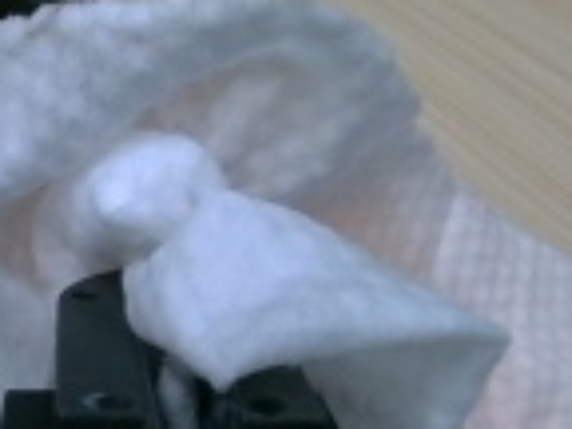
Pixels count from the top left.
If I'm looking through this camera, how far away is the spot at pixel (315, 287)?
9.1 cm
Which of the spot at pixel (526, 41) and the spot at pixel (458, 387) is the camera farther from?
the spot at pixel (526, 41)
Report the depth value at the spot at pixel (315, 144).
11.6 cm
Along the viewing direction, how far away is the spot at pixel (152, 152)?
9.8 cm
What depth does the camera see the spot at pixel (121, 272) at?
10.0 cm
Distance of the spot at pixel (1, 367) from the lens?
9.9 cm
